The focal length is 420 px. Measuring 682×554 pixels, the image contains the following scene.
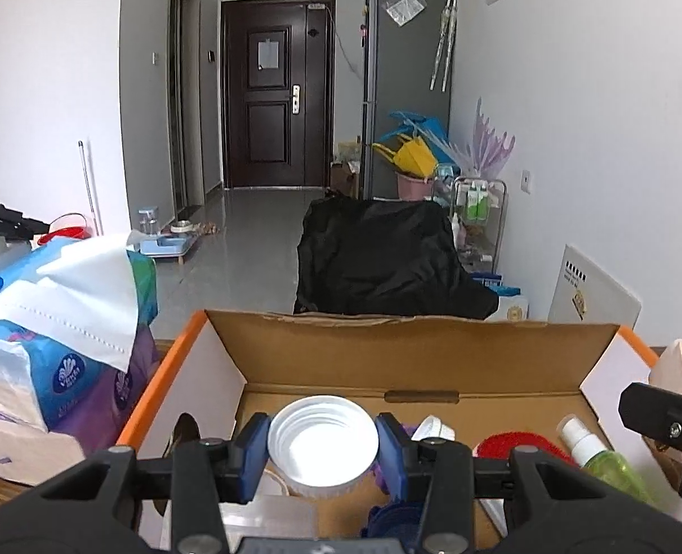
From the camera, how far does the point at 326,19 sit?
12.446ft

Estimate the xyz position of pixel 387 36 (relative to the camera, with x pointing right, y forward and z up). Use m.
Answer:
(0.306, 2.392, 1.556)

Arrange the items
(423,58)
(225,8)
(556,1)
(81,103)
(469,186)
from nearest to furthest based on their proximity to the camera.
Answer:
(556,1) < (469,186) < (81,103) < (423,58) < (225,8)

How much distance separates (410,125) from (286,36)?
2.343 m

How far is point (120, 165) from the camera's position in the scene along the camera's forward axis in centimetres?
219.1

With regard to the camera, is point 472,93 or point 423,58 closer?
point 472,93

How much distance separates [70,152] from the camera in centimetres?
210.6

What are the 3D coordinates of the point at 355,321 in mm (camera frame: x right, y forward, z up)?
(10, 286, -30)

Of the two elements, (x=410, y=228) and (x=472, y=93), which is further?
(x=472, y=93)

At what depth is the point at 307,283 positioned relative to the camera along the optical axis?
1.178 meters

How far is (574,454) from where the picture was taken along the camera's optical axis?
0.229 m

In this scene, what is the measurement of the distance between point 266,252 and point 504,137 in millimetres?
1640

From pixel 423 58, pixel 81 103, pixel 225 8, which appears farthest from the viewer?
pixel 225 8

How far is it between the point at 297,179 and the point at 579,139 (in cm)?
358.7

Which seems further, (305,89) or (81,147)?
(305,89)

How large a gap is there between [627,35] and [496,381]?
113.5 centimetres

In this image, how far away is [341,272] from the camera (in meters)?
1.316

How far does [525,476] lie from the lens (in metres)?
0.079

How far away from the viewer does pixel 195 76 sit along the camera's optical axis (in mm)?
3349

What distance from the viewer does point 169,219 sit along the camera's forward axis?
119.83 inches

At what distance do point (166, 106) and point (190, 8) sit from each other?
1190mm

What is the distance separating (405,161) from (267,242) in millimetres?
1093

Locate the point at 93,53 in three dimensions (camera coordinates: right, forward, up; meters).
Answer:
(-1.405, 1.892, 1.353)
